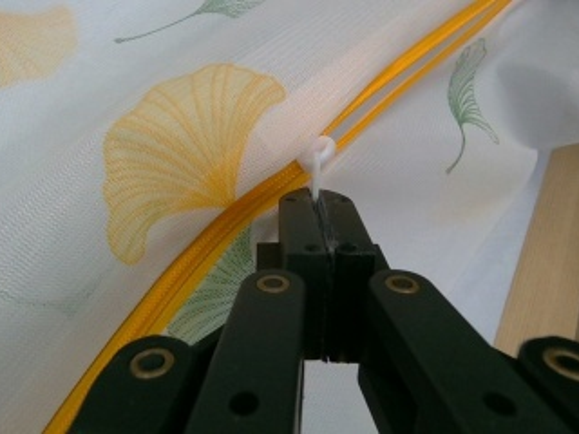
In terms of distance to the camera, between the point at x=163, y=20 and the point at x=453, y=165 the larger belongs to the point at x=453, y=165.
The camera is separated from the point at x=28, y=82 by 12 cm.
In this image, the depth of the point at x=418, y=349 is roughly 6 cm.
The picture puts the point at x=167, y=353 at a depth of 6 cm.
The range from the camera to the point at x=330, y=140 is 13 cm.
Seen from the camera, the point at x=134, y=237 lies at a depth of 10 cm.
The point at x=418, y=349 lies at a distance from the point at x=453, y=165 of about 15 cm.
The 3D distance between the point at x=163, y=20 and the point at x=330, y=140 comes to 8 cm.
